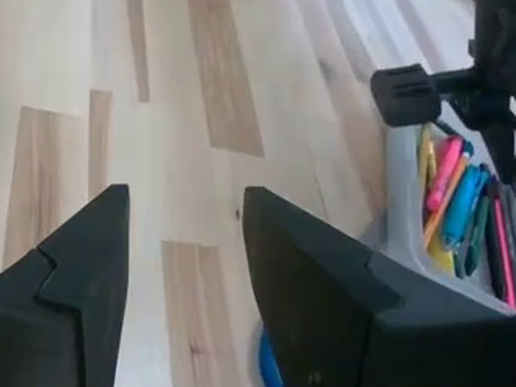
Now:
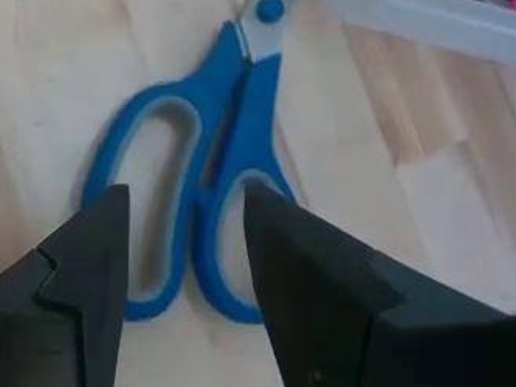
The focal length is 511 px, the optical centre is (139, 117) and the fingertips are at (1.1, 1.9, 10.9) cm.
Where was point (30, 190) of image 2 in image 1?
[231, 305]
